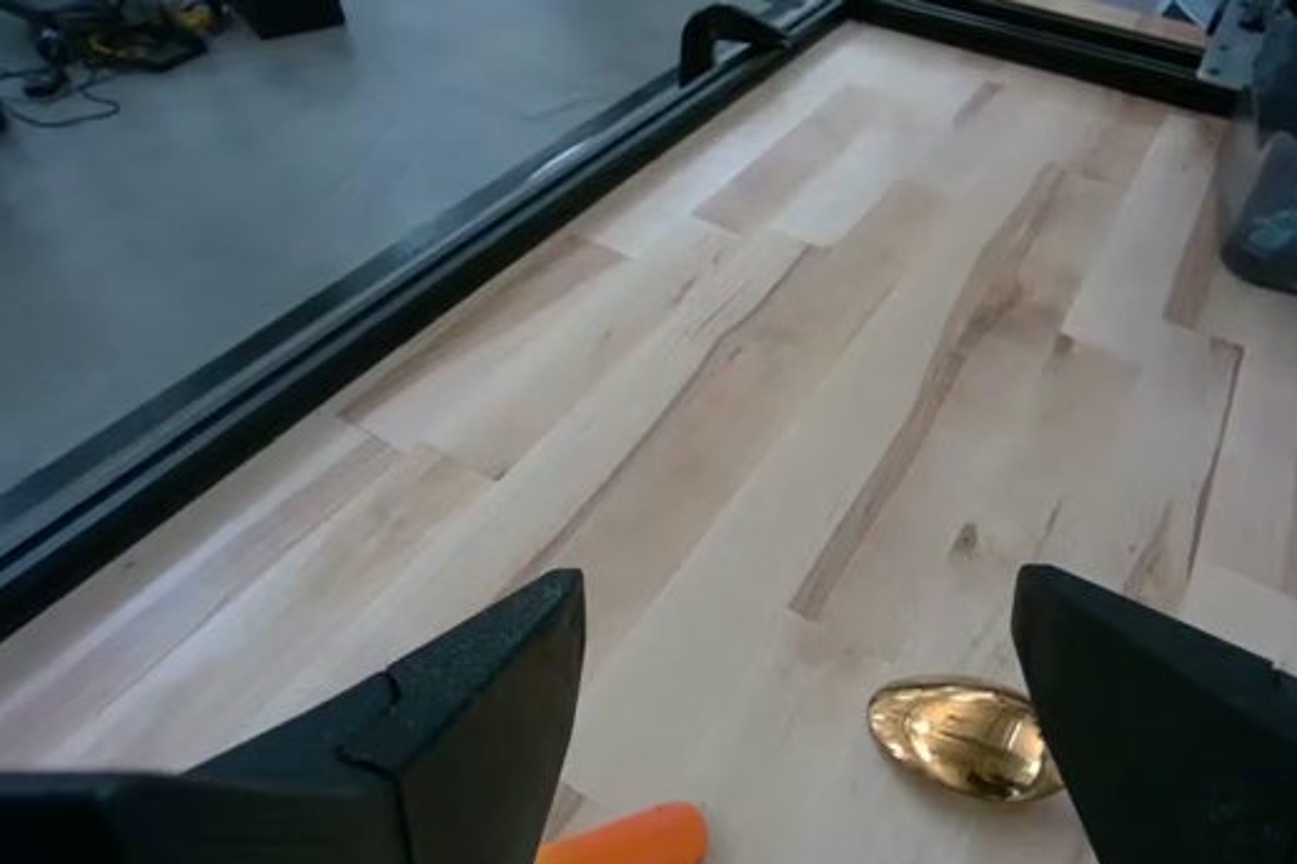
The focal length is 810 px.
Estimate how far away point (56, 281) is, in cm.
190.4
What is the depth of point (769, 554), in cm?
32.5
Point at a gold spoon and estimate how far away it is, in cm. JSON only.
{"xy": [952, 725], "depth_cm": 27.2}
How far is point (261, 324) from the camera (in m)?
1.826
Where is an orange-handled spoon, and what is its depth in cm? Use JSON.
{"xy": [647, 847], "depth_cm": 24.8}
